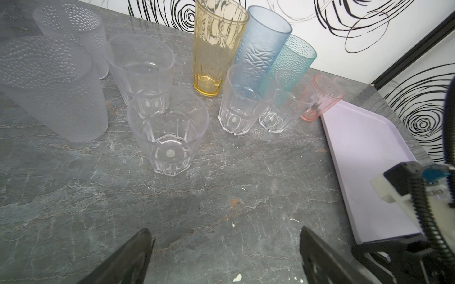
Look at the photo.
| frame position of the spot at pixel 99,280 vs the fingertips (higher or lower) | lower |
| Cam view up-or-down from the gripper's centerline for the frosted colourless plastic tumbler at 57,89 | up |
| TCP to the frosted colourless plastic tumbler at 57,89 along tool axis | 93 mm |
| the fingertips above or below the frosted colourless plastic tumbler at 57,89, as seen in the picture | below |
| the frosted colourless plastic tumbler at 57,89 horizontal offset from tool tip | 153 mm to the left |
